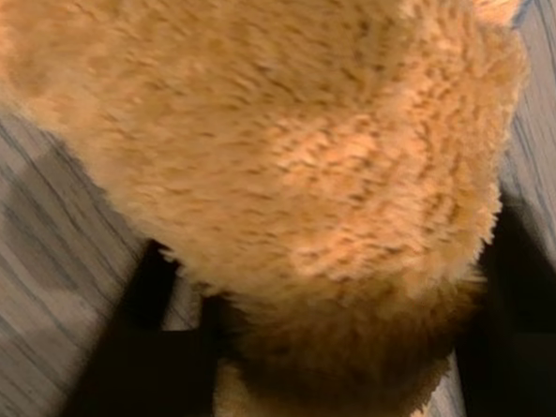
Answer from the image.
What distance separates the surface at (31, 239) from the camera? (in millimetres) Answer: 159 millimetres
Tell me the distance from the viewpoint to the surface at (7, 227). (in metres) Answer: 0.16 metres
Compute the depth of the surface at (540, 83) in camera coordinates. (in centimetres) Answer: 16 centimetres
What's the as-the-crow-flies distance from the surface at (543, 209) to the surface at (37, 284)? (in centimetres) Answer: 15 centimetres
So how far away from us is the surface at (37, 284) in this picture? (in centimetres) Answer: 17 centimetres
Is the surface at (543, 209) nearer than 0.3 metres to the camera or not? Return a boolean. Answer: true
